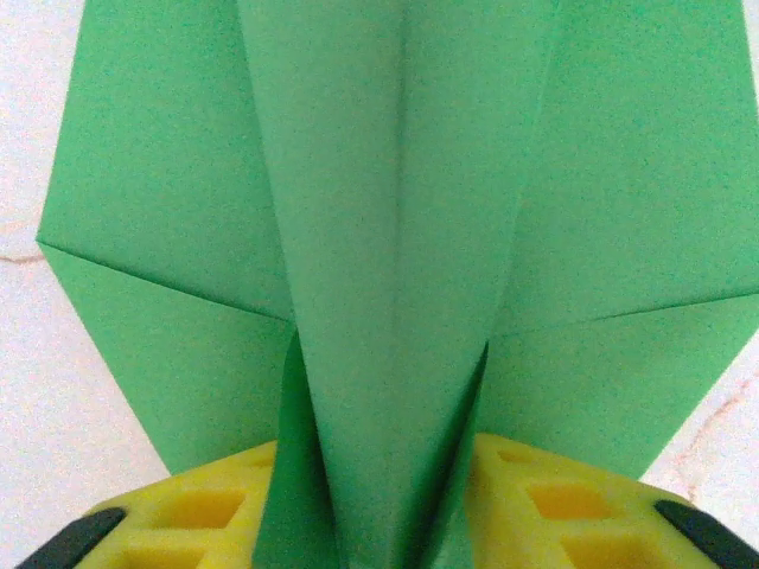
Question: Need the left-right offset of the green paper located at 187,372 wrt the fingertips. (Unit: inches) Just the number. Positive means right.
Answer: -1.5

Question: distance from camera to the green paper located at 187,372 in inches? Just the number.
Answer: 3.5

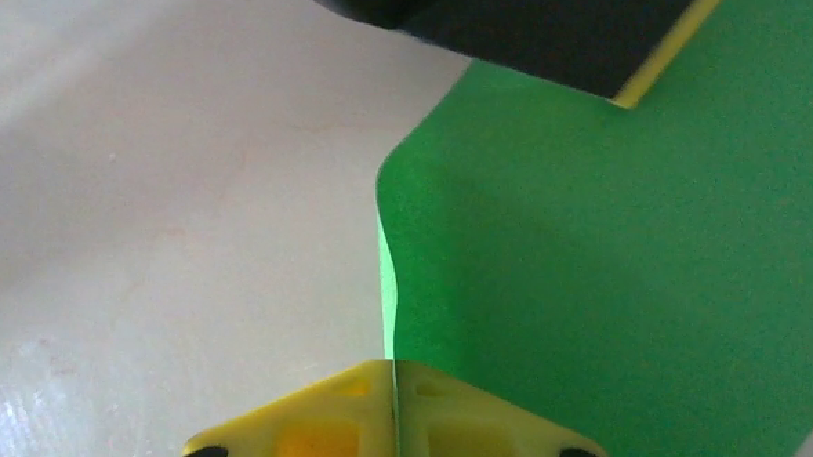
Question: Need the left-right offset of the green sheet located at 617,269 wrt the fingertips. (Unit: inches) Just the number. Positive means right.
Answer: +1.8

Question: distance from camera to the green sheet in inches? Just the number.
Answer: 4.5

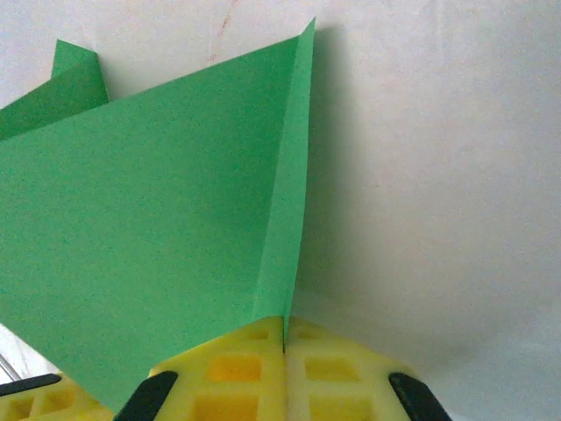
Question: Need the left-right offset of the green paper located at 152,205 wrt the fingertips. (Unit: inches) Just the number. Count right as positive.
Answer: -1.5

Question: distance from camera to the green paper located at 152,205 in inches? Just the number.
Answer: 3.9

